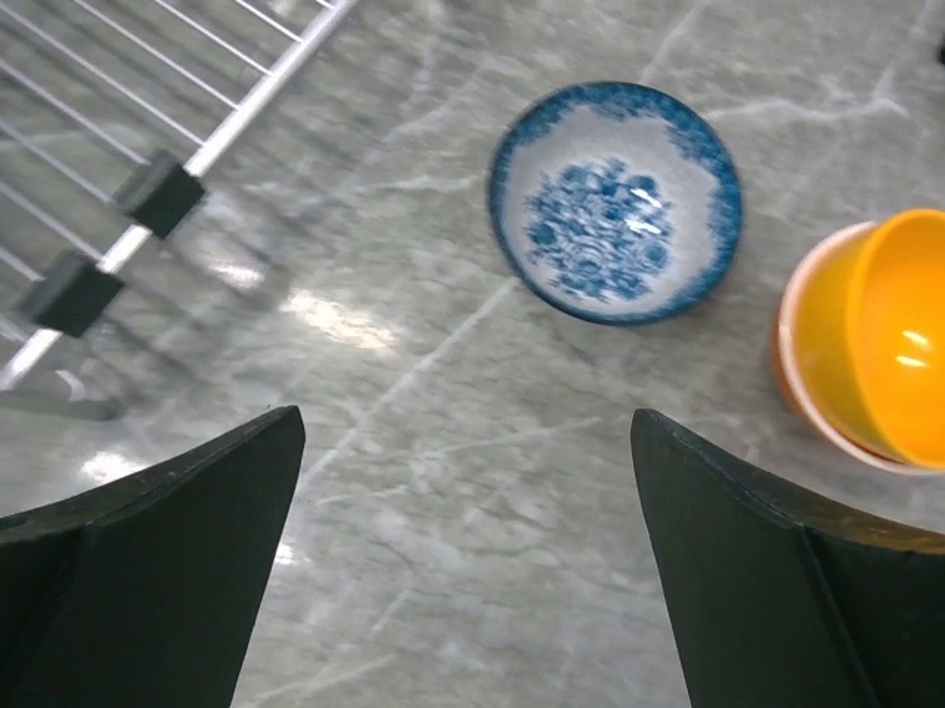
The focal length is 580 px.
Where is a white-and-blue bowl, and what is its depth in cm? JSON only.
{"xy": [614, 195], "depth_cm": 31.1}
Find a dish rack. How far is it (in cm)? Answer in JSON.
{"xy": [86, 62], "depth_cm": 32.4}
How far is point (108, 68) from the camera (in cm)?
32.5
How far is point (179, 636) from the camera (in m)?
0.092
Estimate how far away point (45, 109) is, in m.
0.320
